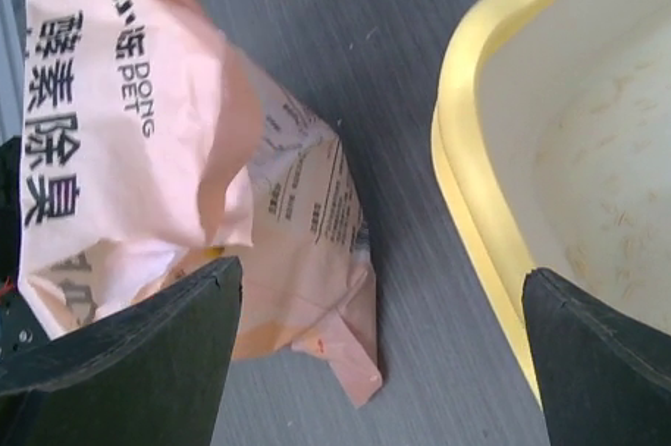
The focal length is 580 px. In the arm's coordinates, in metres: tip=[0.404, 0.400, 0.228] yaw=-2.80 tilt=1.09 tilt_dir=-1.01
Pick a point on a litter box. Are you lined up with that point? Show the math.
Litter box: pixel (645, 128)
Going straight down, the gripper lands at: (488, 288)
Offset right in the picture ≈ 0.074 m
Offset up in the picture ≈ 0.092 m
Picture right, in the arm's axes = (cos(yaw), sin(yaw)) = (cos(-2.80), sin(-2.80)) = (-0.942, -0.335)
Picture up, in the arm's axes = (-sin(yaw), cos(yaw)) = (0.335, -0.942)
Move = offset right × picture right + offset up × picture up = 0.074 × (-0.942, -0.335) + 0.092 × (0.335, -0.942) = (-0.039, -0.111) m
Target = tip + move = (0.404, 0.400) + (-0.039, -0.111) = (0.365, 0.289) m
Length of the move = √((-0.039)² + (-0.111)²) = 0.118 m
Lined up (within 0.02 m)? 0.118 ≥ 0.02, so no
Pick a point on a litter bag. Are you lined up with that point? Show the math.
Litter bag: pixel (169, 160)
Going straight down, the gripper lands at: (488, 288)
Offset right in the picture ≈ -0.106 m
Offset up in the picture ≈ 0.048 m
Picture right, in the arm's axes = (cos(yaw), sin(yaw)) = (cos(-2.80), sin(-2.80)) = (-0.942, -0.335)
Picture up, in the arm's axes = (-sin(yaw), cos(yaw)) = (0.335, -0.942)
Move = offset right × picture right + offset up × picture up = -0.106 × (-0.942, -0.335) + 0.048 × (0.335, -0.942) = (0.116, -0.010) m
Target = tip + move = (0.404, 0.400) + (0.116, -0.010) = (0.520, 0.390) m
Length of the move = √(0.116² + (-0.010)²) = 0.116 m
Lined up (within 0.02 m)? 0.116 ≥ 0.02, so no
